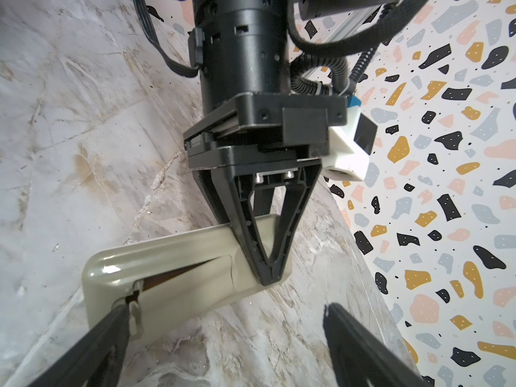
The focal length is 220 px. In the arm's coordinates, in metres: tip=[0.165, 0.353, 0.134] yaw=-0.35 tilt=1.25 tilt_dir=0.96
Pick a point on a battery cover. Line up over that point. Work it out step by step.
Battery cover: pixel (189, 288)
Going straight down, the gripper lands at: (182, 329)
Gap right in the image ~ -0.004 m
Gap up in the image ~ 0.017 m
Image right, in the arm's axes = (cos(yaw), sin(yaw)) = (cos(-0.35), sin(-0.35)) = (0.939, -0.343)
Image up, in the arm's axes = (-sin(yaw), cos(yaw)) = (0.343, 0.939)
Move = gap right * image right + gap up * image up = -0.004 * (0.939, -0.343) + 0.017 * (0.343, 0.939) = (0.002, 0.017) m
Target = tip + move = (0.165, 0.353) + (0.002, 0.017) = (0.167, 0.370) m
Distance to move = sqrt(0.002**2 + 0.017**2) = 0.017 m
Lined up before the move (within 0.02 m)? 0.017 < 0.02, so yes
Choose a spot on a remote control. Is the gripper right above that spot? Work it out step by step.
Remote control: pixel (172, 260)
Going straight down, the gripper lands at: (182, 329)
Gap right in the image ~ -0.018 m
Gap up in the image ~ 0.026 m
Image right, in the arm's axes = (cos(yaw), sin(yaw)) = (cos(-0.35), sin(-0.35)) = (0.939, -0.343)
Image up, in the arm's axes = (-sin(yaw), cos(yaw)) = (0.343, 0.939)
Move = gap right * image right + gap up * image up = -0.018 * (0.939, -0.343) + 0.026 * (0.343, 0.939) = (-0.008, 0.031) m
Target = tip + move = (0.165, 0.353) + (-0.008, 0.031) = (0.157, 0.384) m
Distance to move = sqrt((-0.008)**2 + 0.031**2) = 0.032 m
Lined up (within 0.02 m)? 0.032 >= 0.02, so no
